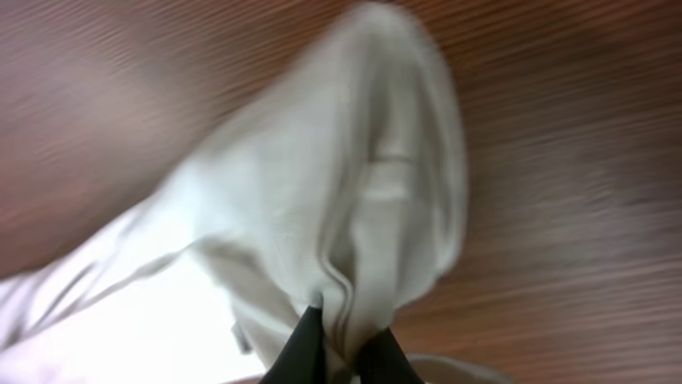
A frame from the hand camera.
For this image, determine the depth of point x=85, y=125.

Approx. 182 mm

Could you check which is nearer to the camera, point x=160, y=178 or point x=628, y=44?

Point x=628, y=44

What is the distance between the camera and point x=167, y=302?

Approx. 209 mm

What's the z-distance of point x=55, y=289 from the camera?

Approx. 227 mm

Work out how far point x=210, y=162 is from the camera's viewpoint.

Approx. 175 mm

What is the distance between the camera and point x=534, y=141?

Approx. 156 mm

